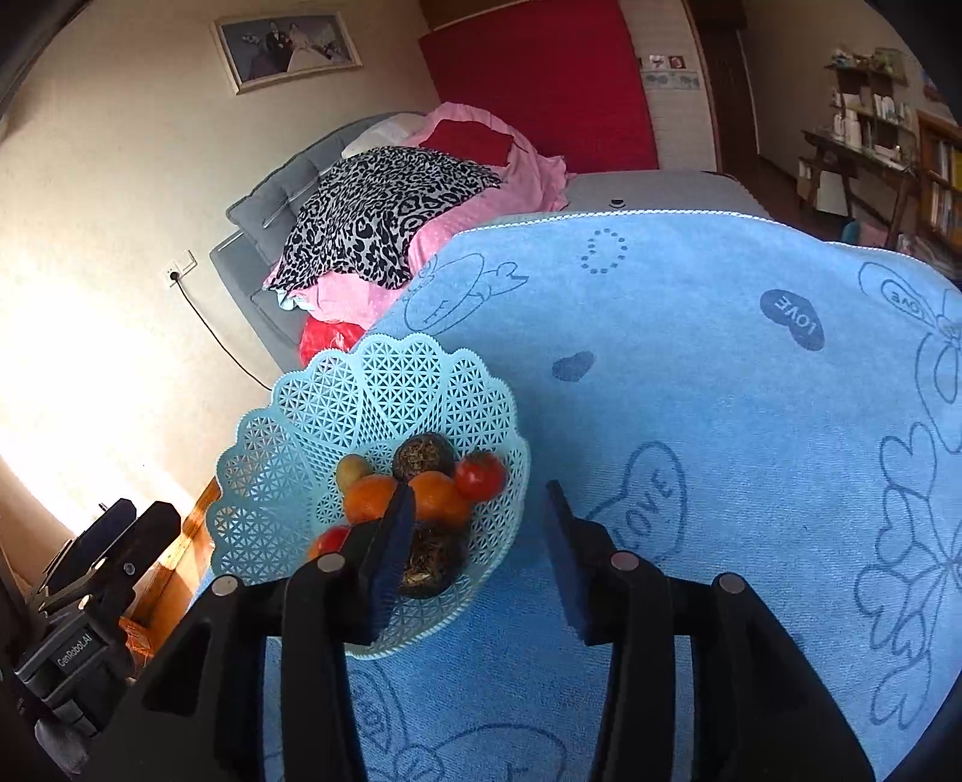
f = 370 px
- Would the blue cloth at [743, 394] get closer to the centre if the camera's view shifted left?
A. yes
B. no
- B
- Which side should I shove the blue cloth at [743, 394] from, right or left, so it slides out of the frame across the more distant side edge?
A. left
B. right
- B
